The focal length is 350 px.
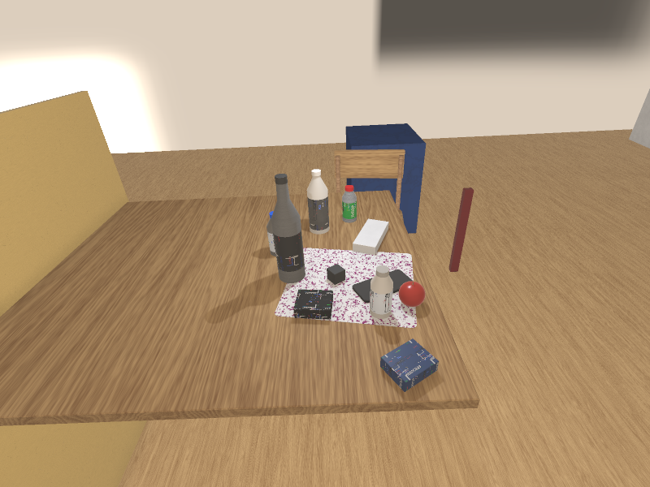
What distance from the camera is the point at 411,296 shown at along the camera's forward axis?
0.831 meters

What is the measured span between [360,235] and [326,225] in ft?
0.448

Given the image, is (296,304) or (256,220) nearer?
(296,304)

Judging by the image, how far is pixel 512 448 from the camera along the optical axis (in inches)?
55.41

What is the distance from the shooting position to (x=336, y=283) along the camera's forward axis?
3.127 ft

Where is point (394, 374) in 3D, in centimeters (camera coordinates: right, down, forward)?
(13.6, 25.6, 67.7)

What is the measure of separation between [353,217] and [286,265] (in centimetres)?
40.4

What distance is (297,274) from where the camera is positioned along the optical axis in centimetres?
95.8

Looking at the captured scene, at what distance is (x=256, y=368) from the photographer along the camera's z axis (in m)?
0.727

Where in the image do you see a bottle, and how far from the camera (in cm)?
(381, 293), 79.3 cm

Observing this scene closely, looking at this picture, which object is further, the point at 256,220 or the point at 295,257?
the point at 256,220

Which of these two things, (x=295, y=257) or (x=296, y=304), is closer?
(x=296, y=304)

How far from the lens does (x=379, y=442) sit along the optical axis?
1.449 meters

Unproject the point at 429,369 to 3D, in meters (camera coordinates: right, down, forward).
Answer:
(0.205, 0.248, 0.682)

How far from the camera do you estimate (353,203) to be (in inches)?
47.82

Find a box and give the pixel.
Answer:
(370, 236)

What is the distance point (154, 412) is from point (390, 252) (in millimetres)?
736

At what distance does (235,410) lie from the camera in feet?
2.151

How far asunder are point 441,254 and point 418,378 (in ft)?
6.759
